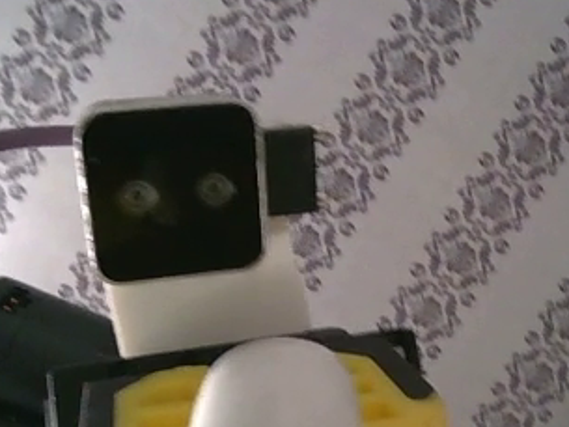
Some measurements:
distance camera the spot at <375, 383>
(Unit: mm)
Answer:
138mm
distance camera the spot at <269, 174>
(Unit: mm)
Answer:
188mm
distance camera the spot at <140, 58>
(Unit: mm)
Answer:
654mm
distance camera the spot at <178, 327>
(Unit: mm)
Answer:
193mm
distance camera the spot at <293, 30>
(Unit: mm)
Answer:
656mm
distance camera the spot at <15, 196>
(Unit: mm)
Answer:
664mm
